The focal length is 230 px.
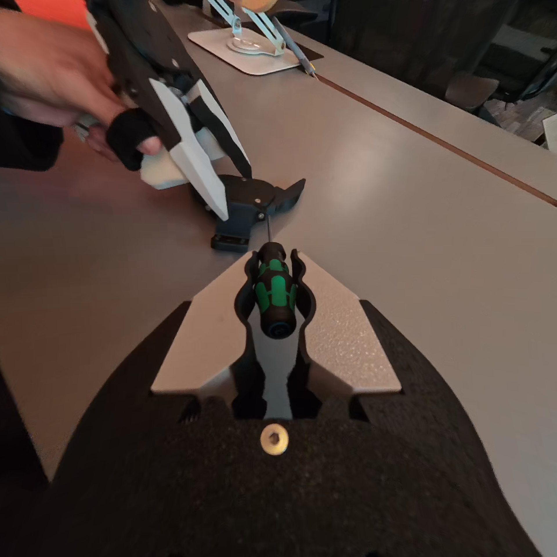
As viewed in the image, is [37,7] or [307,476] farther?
[37,7]

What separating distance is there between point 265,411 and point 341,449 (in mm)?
132

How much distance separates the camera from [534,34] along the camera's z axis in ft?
4.262

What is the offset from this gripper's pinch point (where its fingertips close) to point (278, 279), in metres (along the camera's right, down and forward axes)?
(0.001, 0.015, -0.042)

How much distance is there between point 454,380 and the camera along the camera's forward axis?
0.190m

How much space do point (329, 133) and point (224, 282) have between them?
36.6 centimetres

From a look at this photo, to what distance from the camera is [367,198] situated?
0.297 m

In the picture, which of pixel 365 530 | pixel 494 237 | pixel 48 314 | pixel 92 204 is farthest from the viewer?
pixel 494 237

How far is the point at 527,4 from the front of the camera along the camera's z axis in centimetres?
127.3

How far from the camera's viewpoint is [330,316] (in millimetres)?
86

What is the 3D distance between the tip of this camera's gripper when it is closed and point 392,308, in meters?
0.133

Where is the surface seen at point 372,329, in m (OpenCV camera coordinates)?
(0.032, 0.018, 0.081)

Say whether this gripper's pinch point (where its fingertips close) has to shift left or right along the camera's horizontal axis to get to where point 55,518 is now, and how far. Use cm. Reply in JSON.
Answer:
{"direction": "left", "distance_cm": 4.0}

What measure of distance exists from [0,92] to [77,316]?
0.542ft

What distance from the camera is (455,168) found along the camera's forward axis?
357 mm

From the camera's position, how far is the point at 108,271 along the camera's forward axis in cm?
20.4

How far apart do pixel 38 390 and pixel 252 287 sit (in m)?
0.168

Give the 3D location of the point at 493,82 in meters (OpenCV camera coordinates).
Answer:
(0.508, -0.462, 0.552)

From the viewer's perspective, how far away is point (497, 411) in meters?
0.181

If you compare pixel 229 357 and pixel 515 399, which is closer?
pixel 229 357

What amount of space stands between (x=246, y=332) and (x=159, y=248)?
18.1 cm

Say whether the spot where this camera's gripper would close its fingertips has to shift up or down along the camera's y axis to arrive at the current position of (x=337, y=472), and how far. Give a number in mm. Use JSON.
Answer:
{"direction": "down", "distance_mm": 52}

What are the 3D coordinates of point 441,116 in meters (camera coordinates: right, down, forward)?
(0.312, -0.309, 0.446)

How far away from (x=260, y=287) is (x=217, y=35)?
0.688 m

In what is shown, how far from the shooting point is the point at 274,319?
96 mm

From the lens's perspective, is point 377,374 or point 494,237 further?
point 494,237

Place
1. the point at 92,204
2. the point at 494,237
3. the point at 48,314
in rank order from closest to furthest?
the point at 48,314 < the point at 92,204 < the point at 494,237
